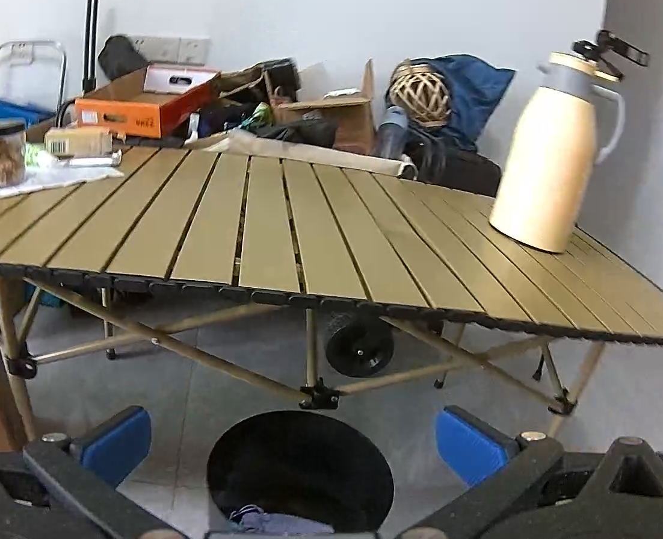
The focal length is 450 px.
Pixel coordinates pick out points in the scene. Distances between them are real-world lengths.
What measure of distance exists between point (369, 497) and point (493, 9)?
150.5cm

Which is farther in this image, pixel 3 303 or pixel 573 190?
pixel 573 190

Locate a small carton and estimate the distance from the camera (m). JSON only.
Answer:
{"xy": [79, 141], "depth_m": 0.688}

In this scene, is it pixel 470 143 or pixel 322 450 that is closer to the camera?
pixel 322 450

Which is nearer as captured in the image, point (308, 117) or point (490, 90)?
point (308, 117)

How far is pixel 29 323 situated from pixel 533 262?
0.722m

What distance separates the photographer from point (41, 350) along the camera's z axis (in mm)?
924

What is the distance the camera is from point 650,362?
1.446 m

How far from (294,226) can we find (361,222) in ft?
0.351

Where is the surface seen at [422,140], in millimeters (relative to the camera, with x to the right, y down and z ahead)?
(203, -286, 952)

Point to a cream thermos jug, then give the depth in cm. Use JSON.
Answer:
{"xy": [554, 162], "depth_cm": 61.2}

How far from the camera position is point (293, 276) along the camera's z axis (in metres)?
0.415

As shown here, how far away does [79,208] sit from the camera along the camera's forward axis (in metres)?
0.479

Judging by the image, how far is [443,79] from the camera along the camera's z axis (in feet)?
4.027

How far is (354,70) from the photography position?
4.383 feet

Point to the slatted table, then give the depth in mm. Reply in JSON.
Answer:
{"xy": [274, 235], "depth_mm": 501}

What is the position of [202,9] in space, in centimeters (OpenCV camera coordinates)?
(-38.0, -81.5, 118.5)

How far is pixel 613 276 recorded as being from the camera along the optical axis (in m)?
0.641

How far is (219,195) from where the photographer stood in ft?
1.973

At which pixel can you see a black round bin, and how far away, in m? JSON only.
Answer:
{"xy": [301, 464], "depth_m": 0.597}

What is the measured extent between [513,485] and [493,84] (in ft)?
4.521
